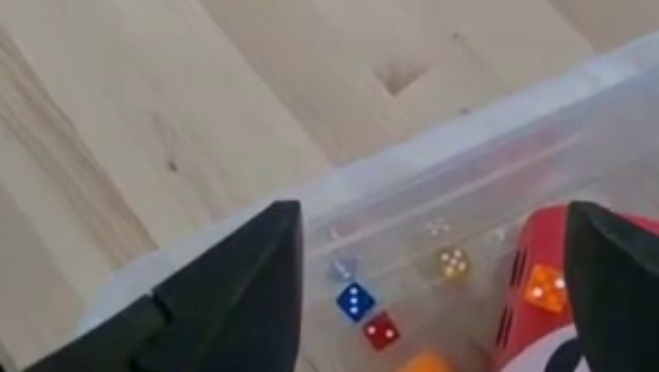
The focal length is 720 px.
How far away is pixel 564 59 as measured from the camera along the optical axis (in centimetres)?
36.4

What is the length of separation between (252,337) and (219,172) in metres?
0.305

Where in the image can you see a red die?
[544,243]

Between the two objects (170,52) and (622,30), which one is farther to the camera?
(170,52)

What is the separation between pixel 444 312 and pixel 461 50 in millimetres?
133

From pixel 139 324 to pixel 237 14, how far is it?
337 mm

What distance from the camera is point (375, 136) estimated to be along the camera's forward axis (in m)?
0.370

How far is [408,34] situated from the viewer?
37.5 centimetres

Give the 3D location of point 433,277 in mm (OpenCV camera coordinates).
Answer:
(51, 43, 354)

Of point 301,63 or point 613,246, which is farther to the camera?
point 301,63

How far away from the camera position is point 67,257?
1.262 feet

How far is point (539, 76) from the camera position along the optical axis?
36.4cm

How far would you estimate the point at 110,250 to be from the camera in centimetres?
38.2

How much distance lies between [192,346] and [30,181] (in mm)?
357

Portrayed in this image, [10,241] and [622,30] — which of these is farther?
[10,241]

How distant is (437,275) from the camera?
35.4cm

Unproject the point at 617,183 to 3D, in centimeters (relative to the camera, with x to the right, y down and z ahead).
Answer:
(14.2, -0.1, 35.0)

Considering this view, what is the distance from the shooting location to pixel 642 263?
82 millimetres
